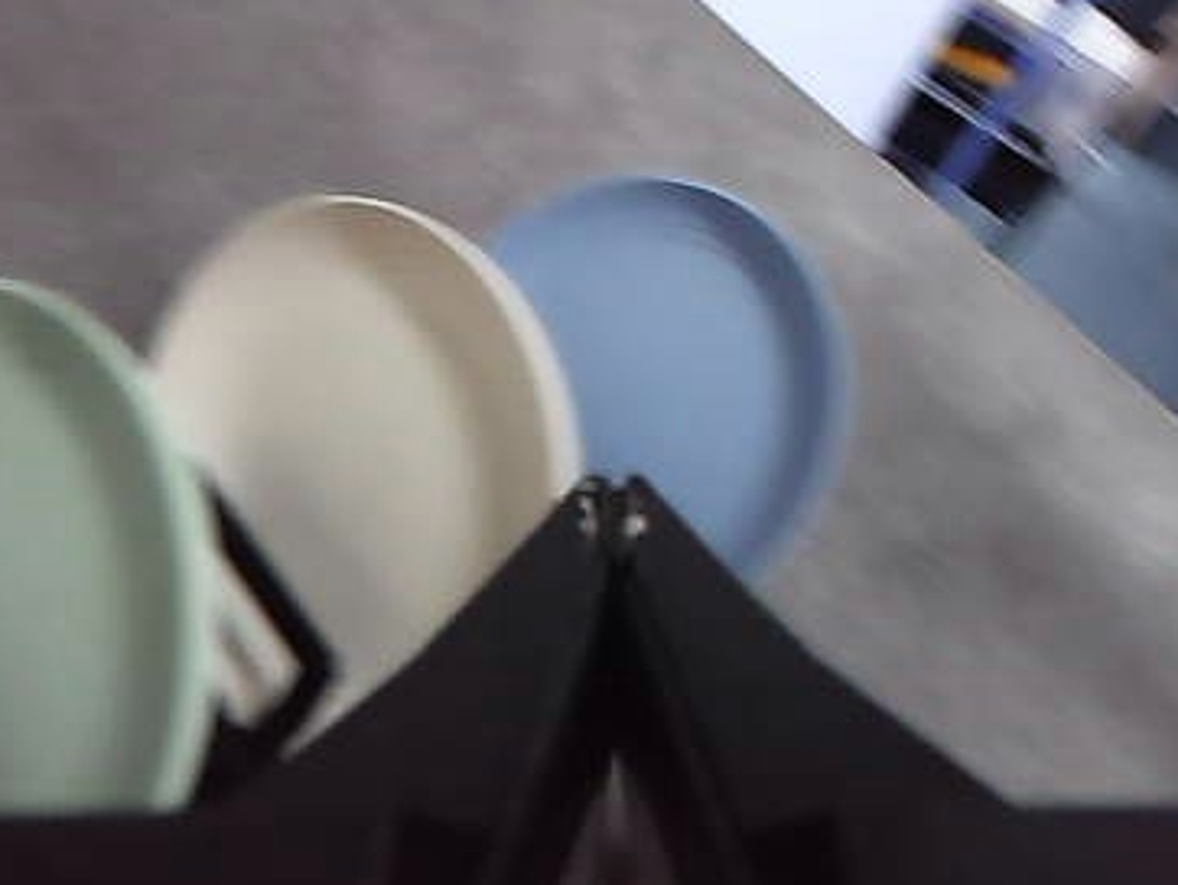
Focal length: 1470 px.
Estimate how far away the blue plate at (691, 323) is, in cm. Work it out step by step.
Actual span ≈ 17.4 cm
Opposite edges: (620, 181), (782, 544)
Apparent span = √((782 - 620)² + (544 - 181)²) = 398 px
Distance = focal length × actual span / apparent span = 1470 × 17.4 / 398 = 64.3 cm
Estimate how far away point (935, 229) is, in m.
1.07
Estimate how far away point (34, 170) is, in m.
0.74
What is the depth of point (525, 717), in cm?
8.9
